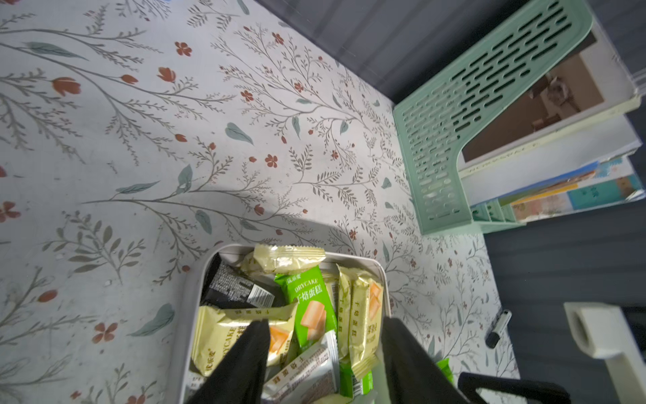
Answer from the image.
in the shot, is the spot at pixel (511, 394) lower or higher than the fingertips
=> Lower
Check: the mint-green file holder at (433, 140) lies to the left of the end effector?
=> No
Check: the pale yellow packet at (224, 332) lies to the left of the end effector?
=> Yes
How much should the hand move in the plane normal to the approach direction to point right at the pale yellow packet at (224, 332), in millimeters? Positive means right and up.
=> (-70, -62)
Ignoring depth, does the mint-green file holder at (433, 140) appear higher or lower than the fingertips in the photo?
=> Higher
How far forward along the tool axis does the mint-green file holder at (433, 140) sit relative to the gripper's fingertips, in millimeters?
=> 355
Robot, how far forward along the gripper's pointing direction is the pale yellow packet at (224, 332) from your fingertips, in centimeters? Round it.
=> 4
